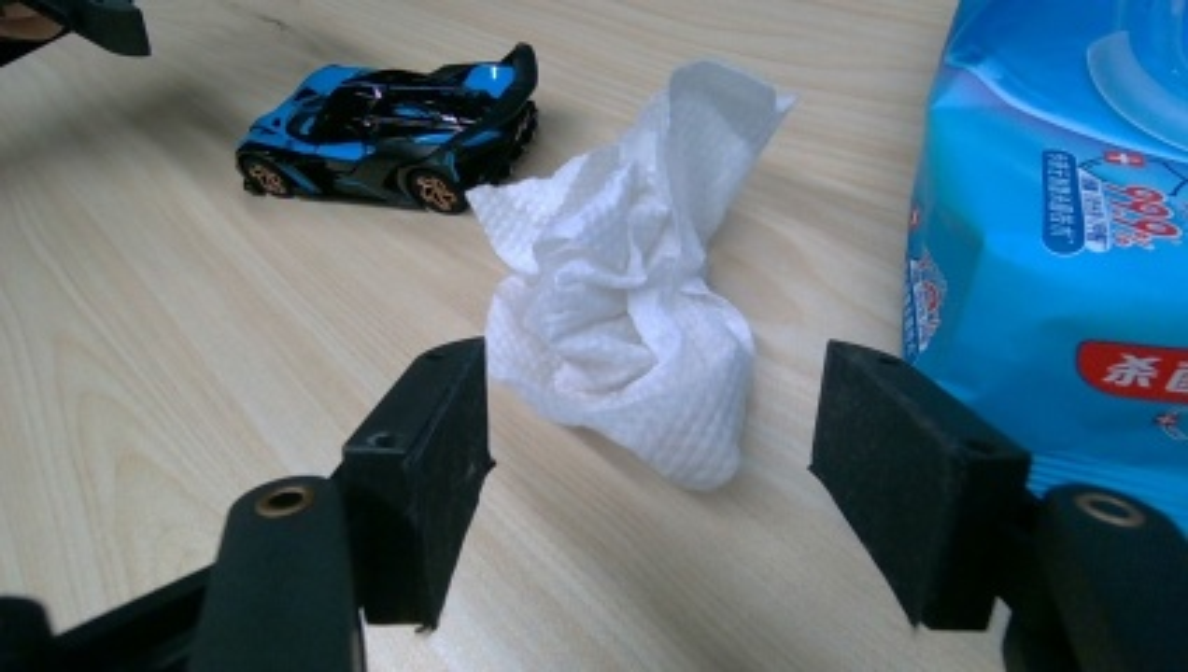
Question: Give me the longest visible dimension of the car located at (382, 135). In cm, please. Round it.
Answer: 13 cm.

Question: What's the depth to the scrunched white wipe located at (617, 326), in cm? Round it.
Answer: 15 cm.

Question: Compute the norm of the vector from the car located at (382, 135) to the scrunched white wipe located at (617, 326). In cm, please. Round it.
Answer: 15 cm.

